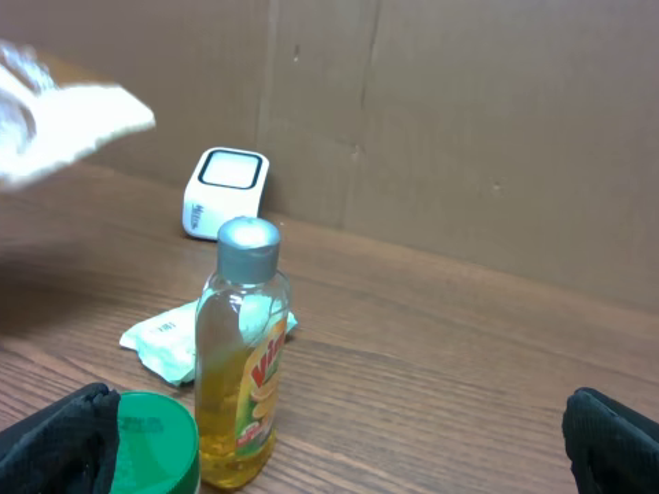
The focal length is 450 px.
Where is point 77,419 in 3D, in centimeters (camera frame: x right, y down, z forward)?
(-4.6, 3.2, 8.4)

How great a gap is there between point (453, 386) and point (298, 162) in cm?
39.0

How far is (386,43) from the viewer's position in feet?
1.802

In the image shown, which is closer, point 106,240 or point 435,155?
point 106,240

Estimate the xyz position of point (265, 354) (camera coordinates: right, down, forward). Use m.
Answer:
(-0.033, 0.057, 0.239)

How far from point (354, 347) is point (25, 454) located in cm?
35.4

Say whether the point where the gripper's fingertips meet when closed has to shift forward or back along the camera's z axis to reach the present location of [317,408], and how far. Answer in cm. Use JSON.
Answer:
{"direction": "forward", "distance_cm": 24.6}

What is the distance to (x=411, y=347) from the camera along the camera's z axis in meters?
0.423

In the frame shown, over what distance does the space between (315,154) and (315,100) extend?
0.073 metres

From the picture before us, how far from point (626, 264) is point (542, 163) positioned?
172 millimetres

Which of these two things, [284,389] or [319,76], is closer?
[284,389]

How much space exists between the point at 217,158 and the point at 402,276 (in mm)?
288

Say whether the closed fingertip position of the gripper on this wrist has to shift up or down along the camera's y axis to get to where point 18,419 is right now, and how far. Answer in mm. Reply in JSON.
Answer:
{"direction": "down", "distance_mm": 78}

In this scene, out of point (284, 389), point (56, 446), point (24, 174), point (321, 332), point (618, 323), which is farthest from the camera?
point (618, 323)

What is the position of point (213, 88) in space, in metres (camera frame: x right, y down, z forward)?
(-0.166, -0.228, 0.648)

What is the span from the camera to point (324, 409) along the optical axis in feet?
1.115

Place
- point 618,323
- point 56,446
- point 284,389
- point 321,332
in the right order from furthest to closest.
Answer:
1. point 618,323
2. point 321,332
3. point 284,389
4. point 56,446

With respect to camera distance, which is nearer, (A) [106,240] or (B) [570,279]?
(A) [106,240]

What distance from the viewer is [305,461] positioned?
0.974 ft

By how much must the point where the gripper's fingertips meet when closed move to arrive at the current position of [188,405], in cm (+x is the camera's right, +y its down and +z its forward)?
(-10.5, 8.0, 23.1)

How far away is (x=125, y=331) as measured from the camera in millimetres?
390

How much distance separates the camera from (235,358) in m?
0.232

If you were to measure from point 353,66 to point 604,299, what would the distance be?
452 mm

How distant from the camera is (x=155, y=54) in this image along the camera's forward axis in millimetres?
659

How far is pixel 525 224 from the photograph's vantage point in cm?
57.5

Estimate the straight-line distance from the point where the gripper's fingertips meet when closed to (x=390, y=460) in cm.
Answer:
24.2

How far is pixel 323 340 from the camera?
41.5cm
